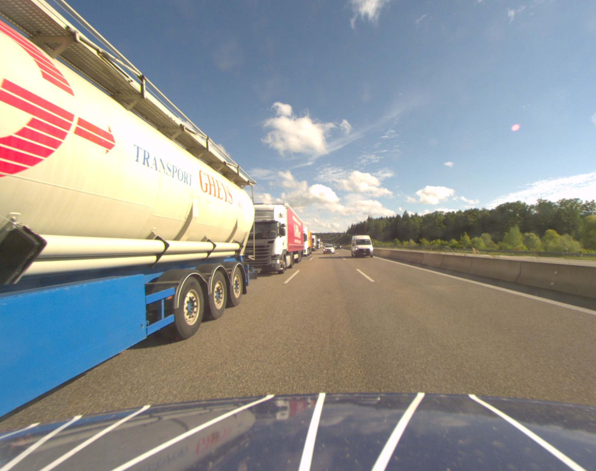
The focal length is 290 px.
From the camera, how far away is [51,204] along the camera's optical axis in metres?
2.75

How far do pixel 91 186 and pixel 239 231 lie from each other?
513 cm

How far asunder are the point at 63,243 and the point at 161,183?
5.05 feet

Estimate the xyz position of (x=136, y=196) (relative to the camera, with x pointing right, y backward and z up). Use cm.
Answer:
(-195, -379, 47)

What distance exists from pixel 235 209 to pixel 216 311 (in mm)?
2634

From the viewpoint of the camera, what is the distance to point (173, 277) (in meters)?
5.76

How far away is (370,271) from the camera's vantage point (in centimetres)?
1675

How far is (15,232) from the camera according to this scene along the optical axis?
8.39ft

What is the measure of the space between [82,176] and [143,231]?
1217 millimetres

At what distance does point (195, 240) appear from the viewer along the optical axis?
5803 mm

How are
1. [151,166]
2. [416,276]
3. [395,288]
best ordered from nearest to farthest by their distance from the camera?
[151,166]
[395,288]
[416,276]

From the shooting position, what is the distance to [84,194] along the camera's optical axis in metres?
3.05

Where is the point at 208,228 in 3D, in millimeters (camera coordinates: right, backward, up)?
(-1765, -6067, 118)

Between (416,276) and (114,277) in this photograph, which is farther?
(416,276)

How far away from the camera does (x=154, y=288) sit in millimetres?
5087

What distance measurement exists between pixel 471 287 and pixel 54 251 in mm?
11409

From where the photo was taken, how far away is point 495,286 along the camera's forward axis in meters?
9.99

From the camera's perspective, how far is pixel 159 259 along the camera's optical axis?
431 cm

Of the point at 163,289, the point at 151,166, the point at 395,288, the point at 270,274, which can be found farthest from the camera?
the point at 270,274

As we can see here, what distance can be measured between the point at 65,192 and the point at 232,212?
4598mm

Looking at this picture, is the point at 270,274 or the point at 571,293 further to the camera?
the point at 270,274

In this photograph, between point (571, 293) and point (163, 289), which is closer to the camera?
point (163, 289)

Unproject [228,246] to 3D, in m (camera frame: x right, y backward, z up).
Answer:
(-1.75, -7.76, -0.30)
